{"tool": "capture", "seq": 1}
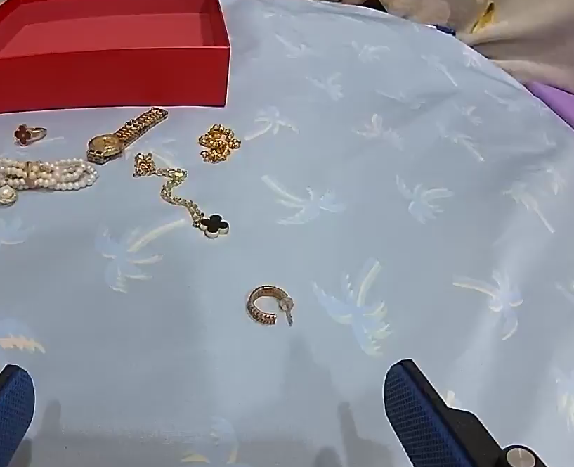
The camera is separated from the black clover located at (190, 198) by two hundred thirty millimetres.
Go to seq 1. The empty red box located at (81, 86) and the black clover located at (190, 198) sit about one hundred forty-one millimetres from each other.
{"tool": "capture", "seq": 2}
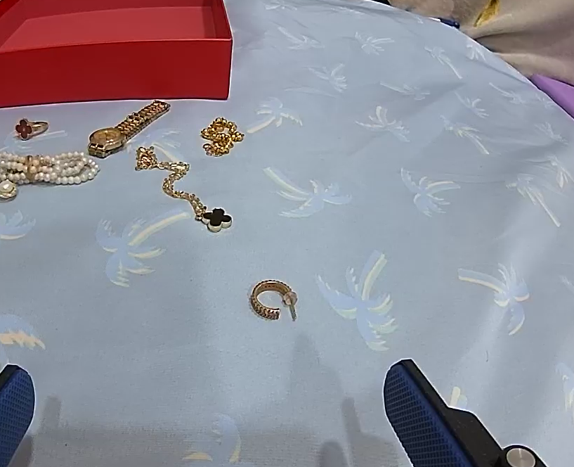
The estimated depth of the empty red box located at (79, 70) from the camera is two hundred seventy-two millimetres.
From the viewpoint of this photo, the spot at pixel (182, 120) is two hundred eighty-four millimetres away.
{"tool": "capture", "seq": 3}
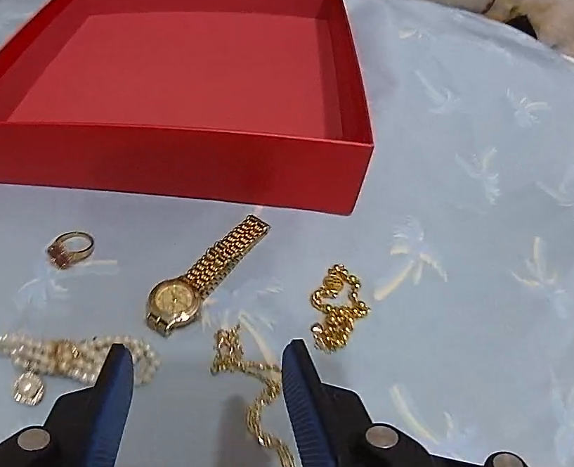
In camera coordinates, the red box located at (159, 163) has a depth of two hundred six millimetres.
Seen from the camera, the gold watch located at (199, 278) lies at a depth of one hundred ninety-two millimetres.
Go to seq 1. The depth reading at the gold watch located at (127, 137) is two hundred sixty-five millimetres.
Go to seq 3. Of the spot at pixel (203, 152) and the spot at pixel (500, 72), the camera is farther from the spot at pixel (500, 72).
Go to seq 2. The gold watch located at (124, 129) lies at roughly two hundred sixty-one millimetres from the camera.
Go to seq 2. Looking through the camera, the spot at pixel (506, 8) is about five hundred twenty-eight millimetres away.
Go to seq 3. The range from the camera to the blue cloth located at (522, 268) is two hundred twenty-five millimetres.
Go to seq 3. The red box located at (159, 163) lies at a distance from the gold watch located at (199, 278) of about sixty-one millimetres.
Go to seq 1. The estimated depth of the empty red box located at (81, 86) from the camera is two hundred eighty millimetres.
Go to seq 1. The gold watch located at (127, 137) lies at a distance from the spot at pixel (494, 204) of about two hundred fifty-two millimetres.
